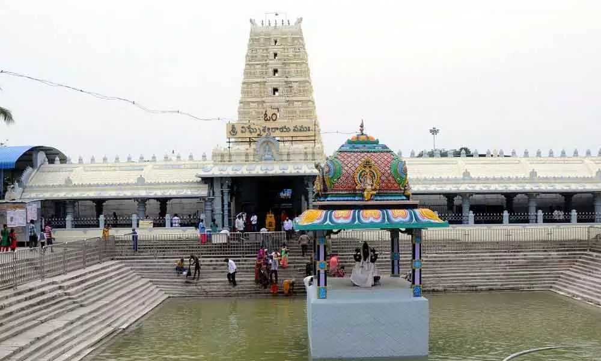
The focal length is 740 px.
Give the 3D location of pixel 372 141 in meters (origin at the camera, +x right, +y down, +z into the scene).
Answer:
(1.52, -0.82, 15.76)

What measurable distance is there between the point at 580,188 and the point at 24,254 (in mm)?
25425

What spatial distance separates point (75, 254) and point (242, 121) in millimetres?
16911

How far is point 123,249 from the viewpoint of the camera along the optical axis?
27016 millimetres

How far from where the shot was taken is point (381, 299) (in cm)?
1487

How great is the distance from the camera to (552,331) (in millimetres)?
17469

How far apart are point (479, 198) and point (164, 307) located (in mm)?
20567

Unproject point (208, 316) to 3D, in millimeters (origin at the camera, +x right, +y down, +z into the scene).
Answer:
(-2536, 3726, 20422)

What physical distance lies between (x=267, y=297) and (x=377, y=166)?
32.6ft

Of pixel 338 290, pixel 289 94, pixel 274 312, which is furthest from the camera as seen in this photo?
pixel 289 94

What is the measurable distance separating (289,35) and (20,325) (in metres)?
27.2

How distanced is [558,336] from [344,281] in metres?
5.03

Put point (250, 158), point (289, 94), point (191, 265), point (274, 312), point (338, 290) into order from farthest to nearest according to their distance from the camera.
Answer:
1. point (289, 94)
2. point (250, 158)
3. point (191, 265)
4. point (274, 312)
5. point (338, 290)

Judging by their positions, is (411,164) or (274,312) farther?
(411,164)

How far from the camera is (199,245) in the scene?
27.5m

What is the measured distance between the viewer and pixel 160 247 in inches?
1089

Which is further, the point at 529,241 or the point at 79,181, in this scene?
the point at 79,181

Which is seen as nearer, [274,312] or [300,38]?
[274,312]

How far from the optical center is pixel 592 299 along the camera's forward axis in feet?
71.5

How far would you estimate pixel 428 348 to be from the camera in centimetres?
1540

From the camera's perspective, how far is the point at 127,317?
64.8 feet

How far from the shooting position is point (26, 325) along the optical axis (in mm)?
15820

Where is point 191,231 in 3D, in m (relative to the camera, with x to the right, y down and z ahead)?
(-4.91, 2.29, 33.47)
